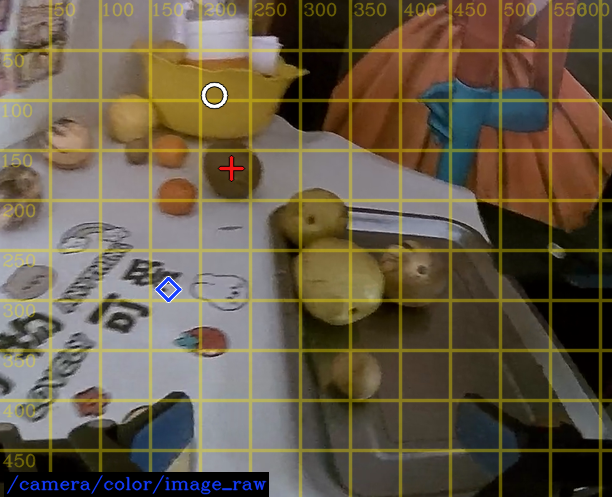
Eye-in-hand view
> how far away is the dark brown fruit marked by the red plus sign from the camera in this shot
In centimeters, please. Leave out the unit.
40.7
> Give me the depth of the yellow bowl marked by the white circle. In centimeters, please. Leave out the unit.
48.7
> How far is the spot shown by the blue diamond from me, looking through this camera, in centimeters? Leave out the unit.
29.5
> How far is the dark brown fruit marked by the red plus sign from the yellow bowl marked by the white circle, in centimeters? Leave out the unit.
13.2
